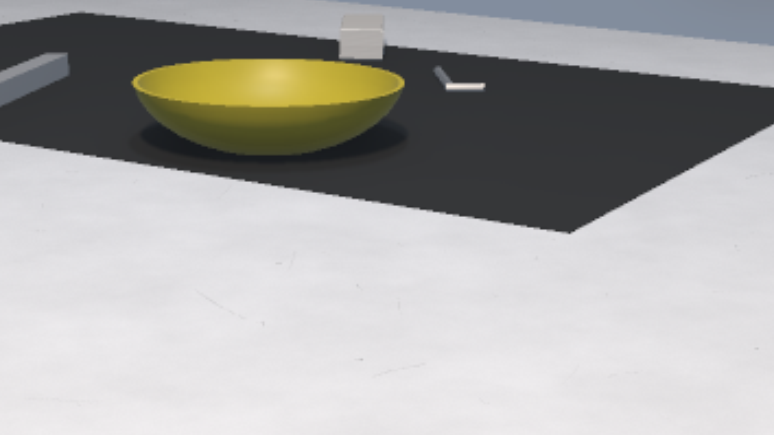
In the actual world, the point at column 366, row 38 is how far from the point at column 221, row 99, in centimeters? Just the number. 26
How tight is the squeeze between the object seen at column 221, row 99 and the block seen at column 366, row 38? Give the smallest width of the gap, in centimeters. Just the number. 22
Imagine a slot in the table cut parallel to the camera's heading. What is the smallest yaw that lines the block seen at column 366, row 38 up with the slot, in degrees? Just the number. 0
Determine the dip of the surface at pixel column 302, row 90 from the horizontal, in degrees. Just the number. 46
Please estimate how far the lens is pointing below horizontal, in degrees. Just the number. 15
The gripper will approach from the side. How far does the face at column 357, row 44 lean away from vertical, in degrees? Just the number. 0
